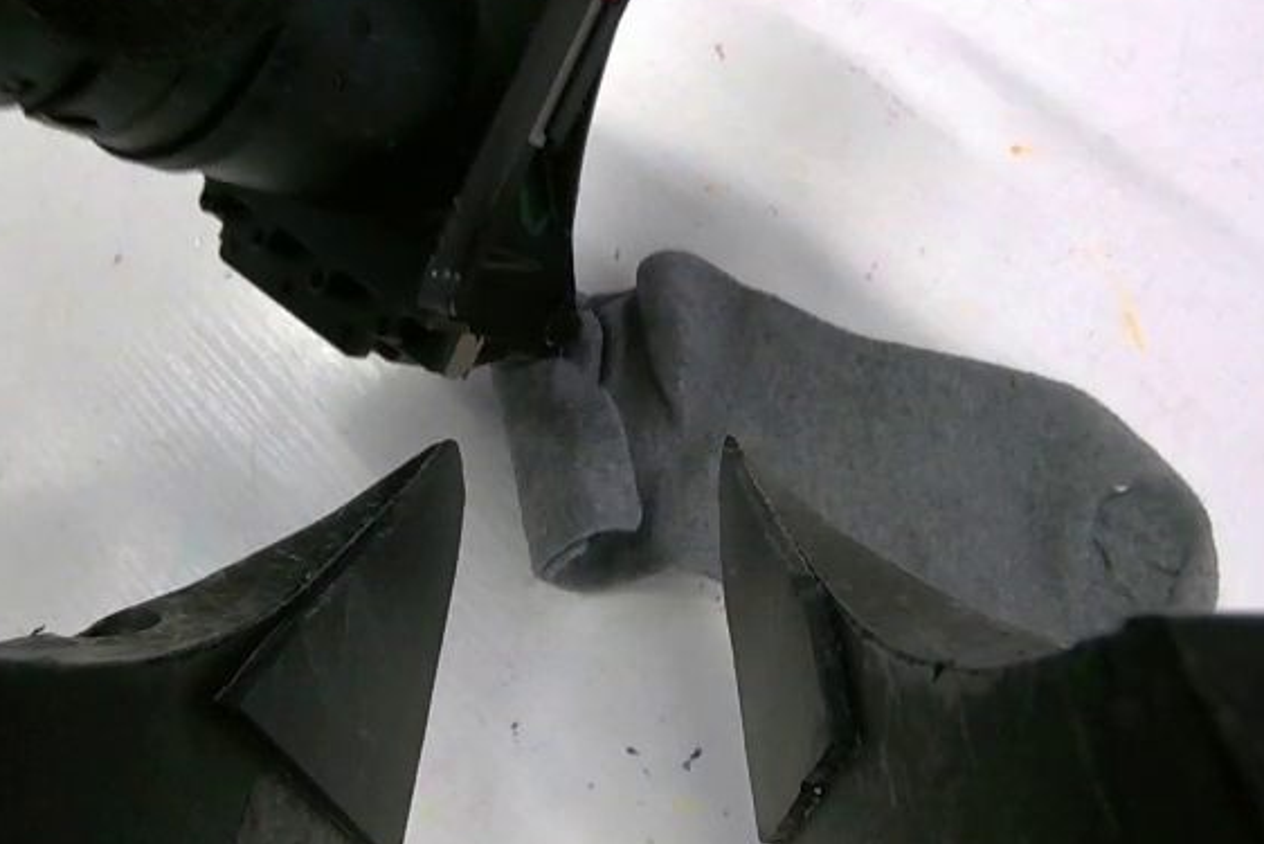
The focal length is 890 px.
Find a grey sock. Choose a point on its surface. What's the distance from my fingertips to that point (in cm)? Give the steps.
Where the fingertips would meet: pixel (587, 467), depth ≈ 14.9 cm
Grey sock: pixel (992, 480), depth ≈ 25.5 cm
Ahead = object depth - fingertip depth = 25.5 - 14.9 = 10.6 cm
Right of the fingertips ≈ 11.4 cm
Down from the fingertips ≈ 1.7 cm
Distance = sqrt(ahead^2 + right^2 + down^2) = sqrt(10.6^2 + 11.4^2 + 1.7^2) = 15.7 cm
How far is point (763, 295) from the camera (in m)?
0.275
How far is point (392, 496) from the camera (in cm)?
11.5
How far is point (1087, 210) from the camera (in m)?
0.296
